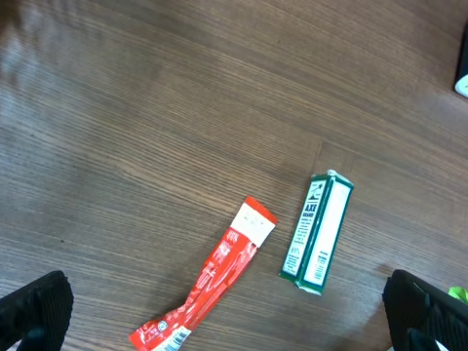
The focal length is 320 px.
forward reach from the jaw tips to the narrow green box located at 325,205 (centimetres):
15.4
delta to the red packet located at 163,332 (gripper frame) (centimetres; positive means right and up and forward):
-5.0, -13.9, 9.1
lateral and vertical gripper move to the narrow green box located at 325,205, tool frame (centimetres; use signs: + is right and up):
7.9, -6.4
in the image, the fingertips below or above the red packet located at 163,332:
above
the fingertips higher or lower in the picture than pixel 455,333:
higher
